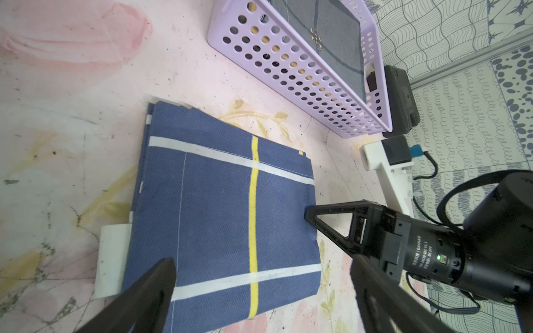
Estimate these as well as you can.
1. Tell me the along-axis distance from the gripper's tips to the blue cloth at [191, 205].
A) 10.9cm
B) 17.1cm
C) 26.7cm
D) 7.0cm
D) 7.0cm
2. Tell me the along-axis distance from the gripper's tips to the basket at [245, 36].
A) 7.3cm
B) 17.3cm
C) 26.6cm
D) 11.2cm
B) 17.3cm
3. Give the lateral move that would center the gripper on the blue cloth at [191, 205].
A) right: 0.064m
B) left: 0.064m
B) left: 0.064m
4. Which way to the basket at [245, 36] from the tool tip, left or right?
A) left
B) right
A) left
